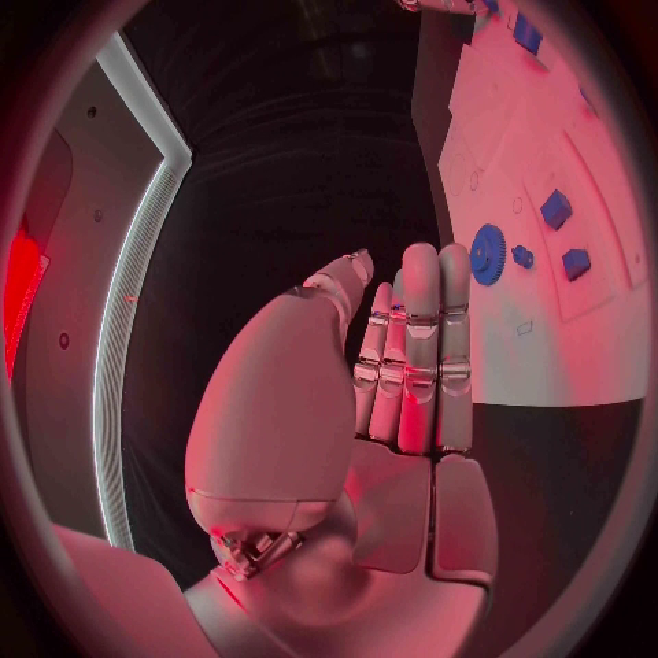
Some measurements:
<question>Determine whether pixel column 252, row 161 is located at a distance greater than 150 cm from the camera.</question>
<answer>No</answer>
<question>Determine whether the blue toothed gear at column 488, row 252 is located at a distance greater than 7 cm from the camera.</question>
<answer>Yes</answer>
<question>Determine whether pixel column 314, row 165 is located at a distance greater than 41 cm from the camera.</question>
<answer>Yes</answer>
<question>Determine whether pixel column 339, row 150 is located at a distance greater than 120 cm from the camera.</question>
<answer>No</answer>
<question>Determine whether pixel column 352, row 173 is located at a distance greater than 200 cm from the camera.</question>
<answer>No</answer>
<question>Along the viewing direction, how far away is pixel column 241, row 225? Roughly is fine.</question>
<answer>33 in</answer>
